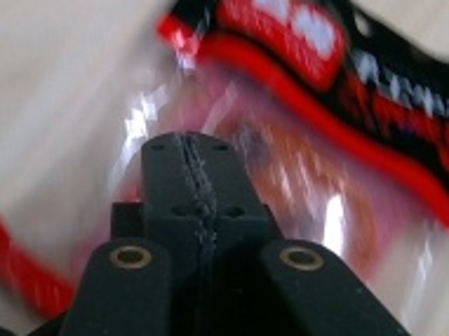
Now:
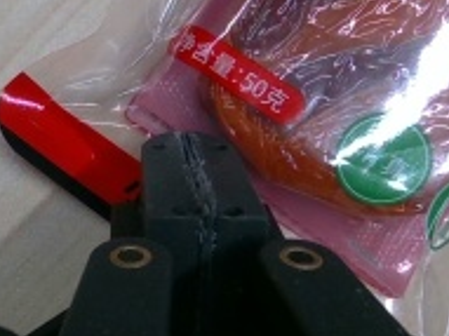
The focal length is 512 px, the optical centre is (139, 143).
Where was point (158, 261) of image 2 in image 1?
on the gripper
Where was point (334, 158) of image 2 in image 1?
out of view
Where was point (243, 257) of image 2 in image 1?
on the gripper
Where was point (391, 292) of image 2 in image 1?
out of view
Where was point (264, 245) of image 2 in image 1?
on the gripper
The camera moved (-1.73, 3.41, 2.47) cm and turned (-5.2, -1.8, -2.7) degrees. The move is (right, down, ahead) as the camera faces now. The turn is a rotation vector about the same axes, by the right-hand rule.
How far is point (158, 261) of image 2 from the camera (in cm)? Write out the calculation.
In image 1: it moves with the camera, so can't triangulate
Depth by eye ≈ 6.6 cm
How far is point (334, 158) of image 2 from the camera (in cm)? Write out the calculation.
In image 1: out of view, so can't triangulate
Depth by eye ≈ 9.4 cm
